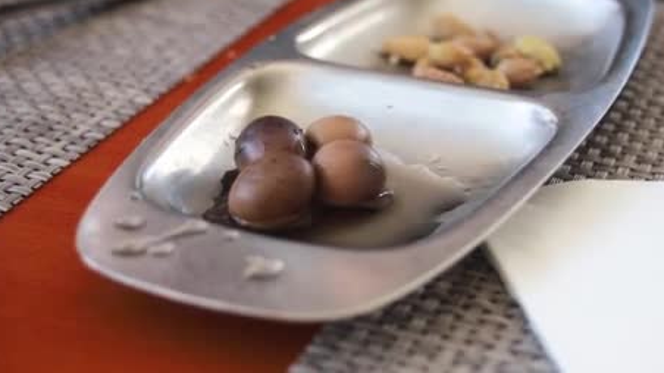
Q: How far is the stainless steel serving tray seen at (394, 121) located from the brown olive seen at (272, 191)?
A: 0.060 m
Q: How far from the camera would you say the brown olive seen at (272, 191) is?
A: 0.310 m
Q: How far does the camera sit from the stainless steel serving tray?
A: 0.361 m
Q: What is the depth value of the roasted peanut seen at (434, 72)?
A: 0.378 m
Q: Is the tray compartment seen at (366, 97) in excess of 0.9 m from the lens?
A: no
